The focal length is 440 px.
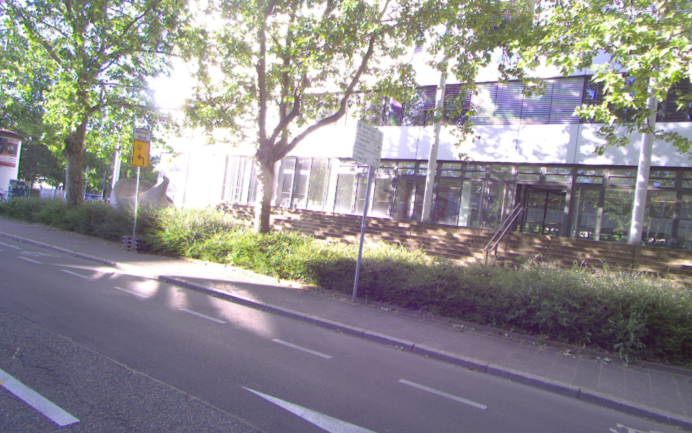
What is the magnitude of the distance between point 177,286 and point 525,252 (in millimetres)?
10951

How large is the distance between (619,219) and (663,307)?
48.3m

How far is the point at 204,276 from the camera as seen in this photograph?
405 inches

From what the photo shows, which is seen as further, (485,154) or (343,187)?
(343,187)

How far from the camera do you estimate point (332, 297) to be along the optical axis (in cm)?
956

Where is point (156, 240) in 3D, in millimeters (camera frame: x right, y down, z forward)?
(-5457, 680, 12864)

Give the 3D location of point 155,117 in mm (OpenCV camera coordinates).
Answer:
(-8137, -4097, 19333)

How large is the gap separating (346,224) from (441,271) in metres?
9.97

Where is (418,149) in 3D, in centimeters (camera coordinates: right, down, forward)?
(377, -332, 2303)

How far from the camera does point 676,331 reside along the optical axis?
6.38 m

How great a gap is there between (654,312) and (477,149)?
15486mm

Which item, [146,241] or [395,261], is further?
[146,241]

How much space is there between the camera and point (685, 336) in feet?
20.8

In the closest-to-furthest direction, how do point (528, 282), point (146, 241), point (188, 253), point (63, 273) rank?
point (528, 282) → point (63, 273) → point (188, 253) → point (146, 241)

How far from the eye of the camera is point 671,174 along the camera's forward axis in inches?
827

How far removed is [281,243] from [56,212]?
10.4m

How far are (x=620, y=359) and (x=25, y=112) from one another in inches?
2110

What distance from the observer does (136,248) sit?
13090 mm

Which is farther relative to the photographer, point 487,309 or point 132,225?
point 132,225

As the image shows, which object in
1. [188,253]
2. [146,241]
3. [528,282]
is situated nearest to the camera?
[528,282]

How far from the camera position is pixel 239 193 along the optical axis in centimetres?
3244

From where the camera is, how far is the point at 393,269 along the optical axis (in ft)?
31.5

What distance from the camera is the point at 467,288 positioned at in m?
8.46
